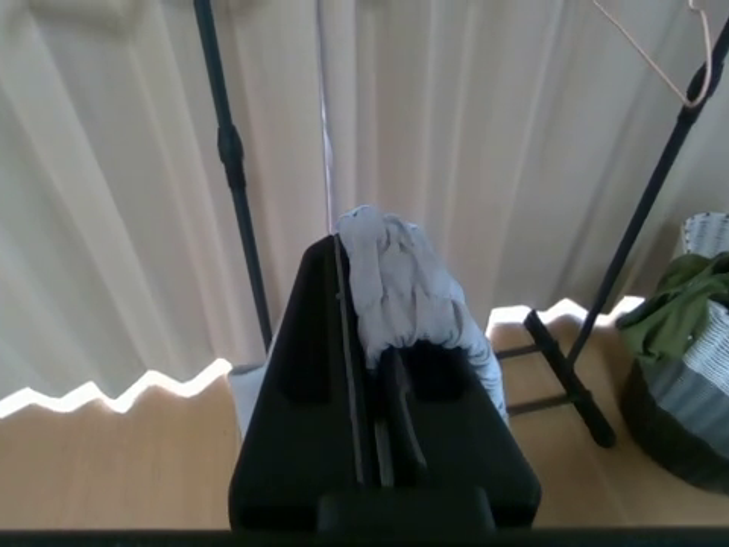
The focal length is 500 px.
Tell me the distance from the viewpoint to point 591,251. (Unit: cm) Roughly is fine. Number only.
126
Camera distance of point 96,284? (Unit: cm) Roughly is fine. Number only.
102
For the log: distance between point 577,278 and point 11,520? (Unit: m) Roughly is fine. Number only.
1.48
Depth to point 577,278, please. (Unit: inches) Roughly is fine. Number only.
53
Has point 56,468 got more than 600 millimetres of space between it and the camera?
yes
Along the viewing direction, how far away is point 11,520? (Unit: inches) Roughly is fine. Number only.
41
